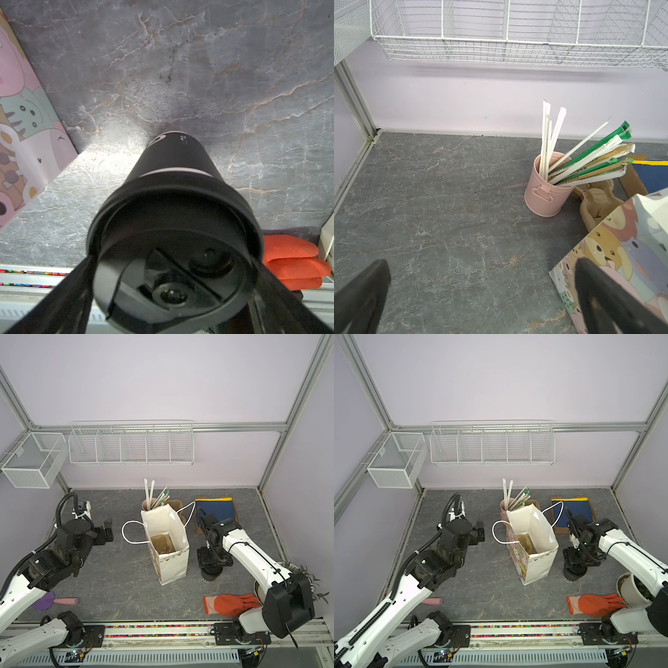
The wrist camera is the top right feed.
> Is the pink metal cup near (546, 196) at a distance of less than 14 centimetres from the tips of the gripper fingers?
nope
